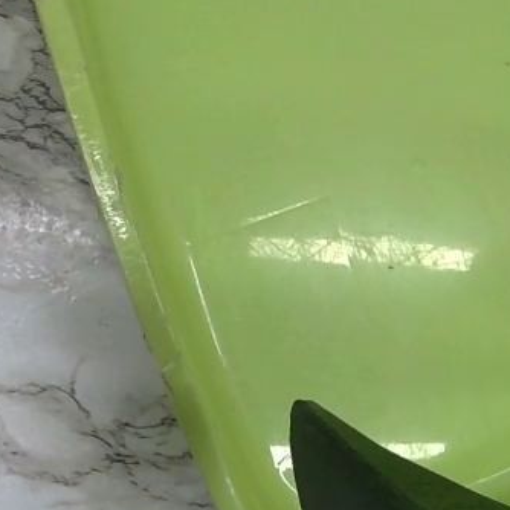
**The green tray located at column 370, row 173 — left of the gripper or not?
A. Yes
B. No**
B

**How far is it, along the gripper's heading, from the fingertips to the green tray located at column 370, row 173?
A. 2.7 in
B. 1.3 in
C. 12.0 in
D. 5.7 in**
D

